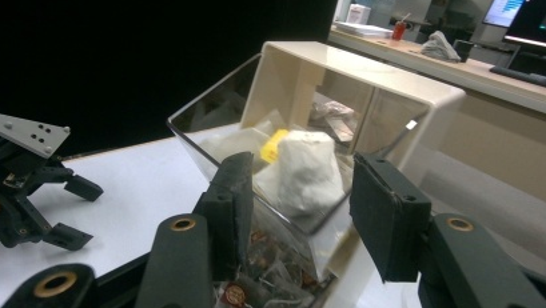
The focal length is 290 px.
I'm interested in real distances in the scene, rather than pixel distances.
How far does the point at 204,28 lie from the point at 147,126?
1.560ft

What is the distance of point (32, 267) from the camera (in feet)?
0.99

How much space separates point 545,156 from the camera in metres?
1.16

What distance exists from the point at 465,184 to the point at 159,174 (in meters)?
1.96

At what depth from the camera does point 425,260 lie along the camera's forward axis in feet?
0.23

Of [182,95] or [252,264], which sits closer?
[252,264]

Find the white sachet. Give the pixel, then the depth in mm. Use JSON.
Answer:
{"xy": [307, 171], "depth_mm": 158}

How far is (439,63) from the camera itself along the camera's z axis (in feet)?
4.38

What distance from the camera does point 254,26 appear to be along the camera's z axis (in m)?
1.34

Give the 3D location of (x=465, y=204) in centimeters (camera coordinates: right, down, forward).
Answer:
(110.3, 29.1, 164.3)

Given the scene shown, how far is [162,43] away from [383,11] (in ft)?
13.96

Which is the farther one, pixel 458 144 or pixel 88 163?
pixel 458 144

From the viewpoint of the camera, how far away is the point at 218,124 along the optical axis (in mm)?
233

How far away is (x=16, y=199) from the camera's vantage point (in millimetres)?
288

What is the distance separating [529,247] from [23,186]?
6.371 ft

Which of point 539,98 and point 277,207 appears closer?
point 277,207

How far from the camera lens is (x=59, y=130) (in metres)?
0.31

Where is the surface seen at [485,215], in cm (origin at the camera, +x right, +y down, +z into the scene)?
(117.7, 34.1, 158.4)
